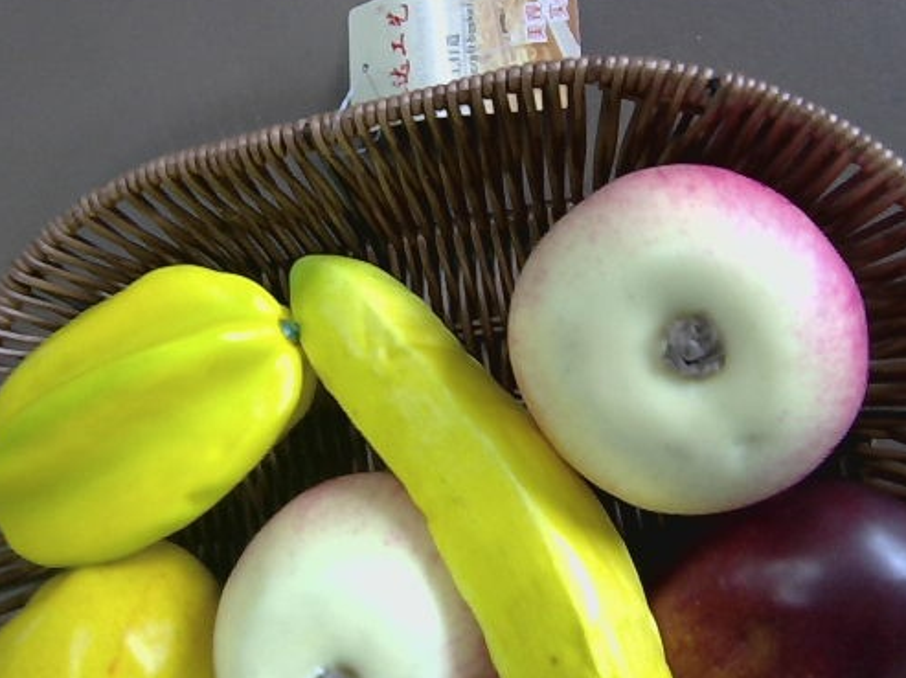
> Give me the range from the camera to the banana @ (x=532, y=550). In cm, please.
18.6 centimeters
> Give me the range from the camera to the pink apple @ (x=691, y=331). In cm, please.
17.6 centimeters
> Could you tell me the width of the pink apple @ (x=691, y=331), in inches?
3.0 inches
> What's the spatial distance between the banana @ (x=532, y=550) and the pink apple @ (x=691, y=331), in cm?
5.9 centimeters
